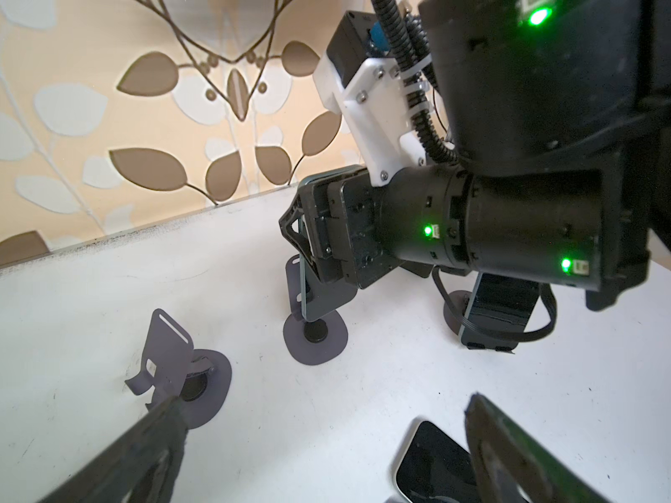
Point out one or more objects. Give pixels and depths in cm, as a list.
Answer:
- grey phone stand [316, 340]: 36.3 cm

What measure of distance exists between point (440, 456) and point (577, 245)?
0.26m

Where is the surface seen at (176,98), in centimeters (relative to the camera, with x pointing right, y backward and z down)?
(-24.9, -43.2, -22.4)

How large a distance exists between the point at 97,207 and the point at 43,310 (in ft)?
0.56

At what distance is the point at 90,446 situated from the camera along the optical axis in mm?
275

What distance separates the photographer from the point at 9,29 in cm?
31.1

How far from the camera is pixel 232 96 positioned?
18.65 inches

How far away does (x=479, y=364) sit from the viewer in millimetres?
361

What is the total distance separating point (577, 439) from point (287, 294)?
373 millimetres

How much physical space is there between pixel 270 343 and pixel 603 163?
347 millimetres

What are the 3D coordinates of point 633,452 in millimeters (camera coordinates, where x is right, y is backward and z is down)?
(315, -307, 199)

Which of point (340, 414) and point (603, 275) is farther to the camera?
point (340, 414)

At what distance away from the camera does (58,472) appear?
260 millimetres

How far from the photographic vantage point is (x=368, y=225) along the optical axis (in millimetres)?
177

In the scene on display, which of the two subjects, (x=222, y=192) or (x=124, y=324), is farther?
(x=222, y=192)

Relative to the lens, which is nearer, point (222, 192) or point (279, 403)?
point (279, 403)

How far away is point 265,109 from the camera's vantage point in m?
0.52

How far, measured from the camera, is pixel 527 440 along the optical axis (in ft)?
0.24
